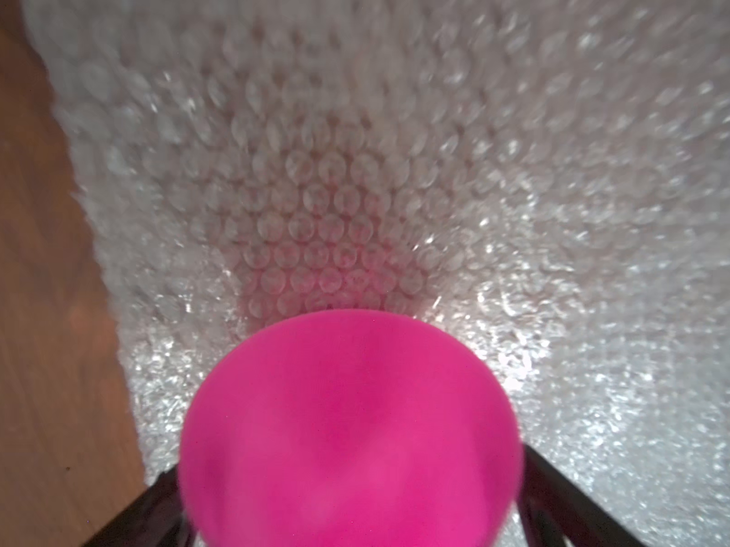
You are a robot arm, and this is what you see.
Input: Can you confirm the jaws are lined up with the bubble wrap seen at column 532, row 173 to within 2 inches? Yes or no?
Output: No.
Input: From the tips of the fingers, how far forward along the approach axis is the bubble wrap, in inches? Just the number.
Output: 1.7
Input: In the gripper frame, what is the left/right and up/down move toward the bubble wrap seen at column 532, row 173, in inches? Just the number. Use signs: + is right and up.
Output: [2.2, 2.8]
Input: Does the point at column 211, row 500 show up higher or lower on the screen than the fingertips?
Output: Lower.
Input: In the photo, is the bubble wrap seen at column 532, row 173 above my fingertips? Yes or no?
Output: Yes.
